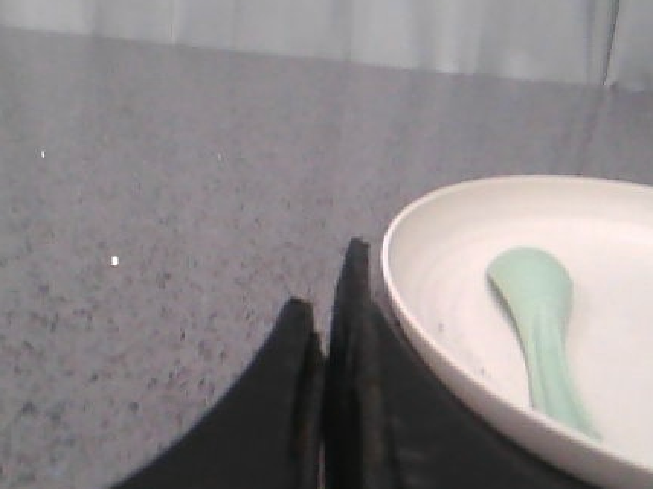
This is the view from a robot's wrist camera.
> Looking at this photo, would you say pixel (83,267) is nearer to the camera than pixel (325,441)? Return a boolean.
false
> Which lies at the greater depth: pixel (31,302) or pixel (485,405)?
pixel (31,302)
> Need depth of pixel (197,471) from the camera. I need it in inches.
2.8
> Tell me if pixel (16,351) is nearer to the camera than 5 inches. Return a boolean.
false
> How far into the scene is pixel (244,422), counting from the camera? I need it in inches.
3.3
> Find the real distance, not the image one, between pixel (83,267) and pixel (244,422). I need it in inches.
10.6
